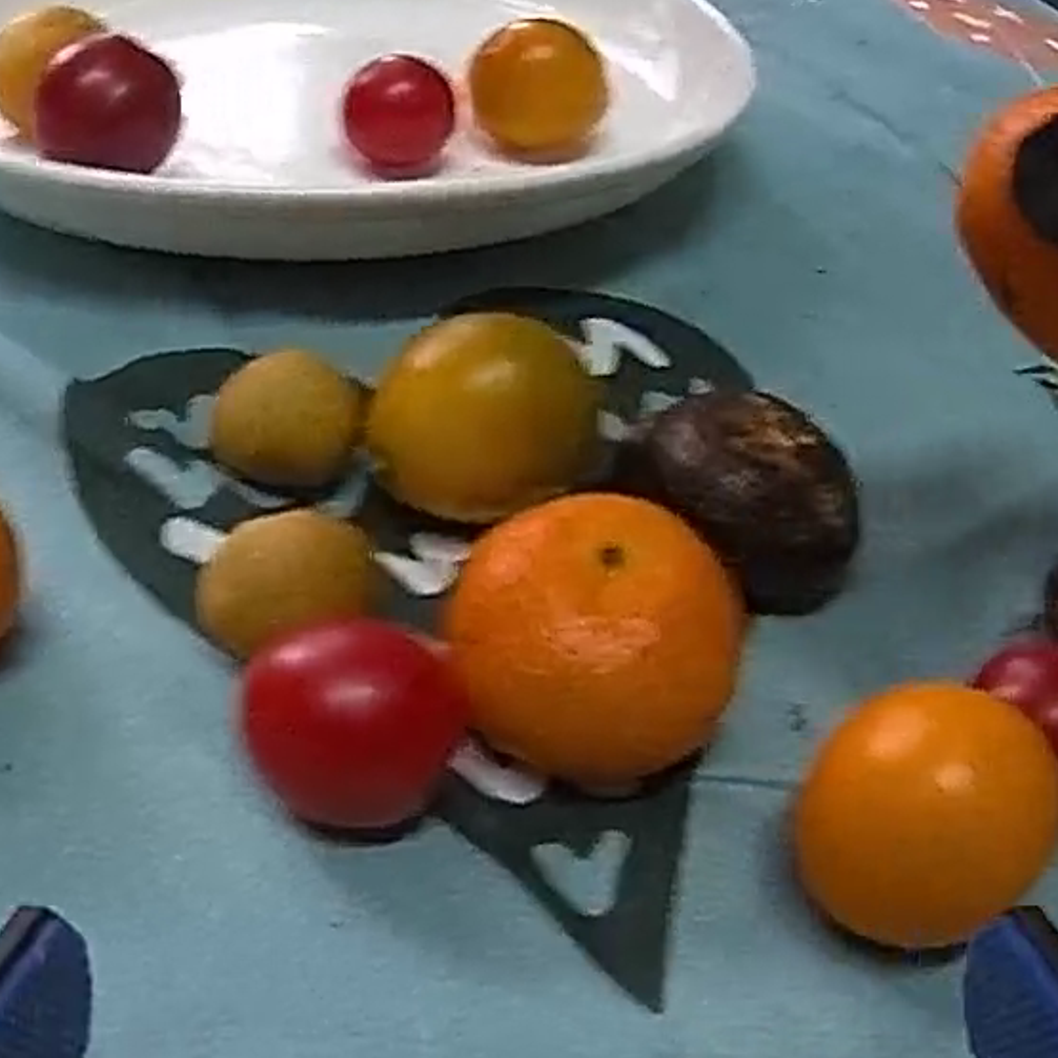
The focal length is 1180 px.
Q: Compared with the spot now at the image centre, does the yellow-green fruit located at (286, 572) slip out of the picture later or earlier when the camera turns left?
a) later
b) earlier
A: a
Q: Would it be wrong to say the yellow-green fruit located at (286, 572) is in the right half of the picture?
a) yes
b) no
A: a
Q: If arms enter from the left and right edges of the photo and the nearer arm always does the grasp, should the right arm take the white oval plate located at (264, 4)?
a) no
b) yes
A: a
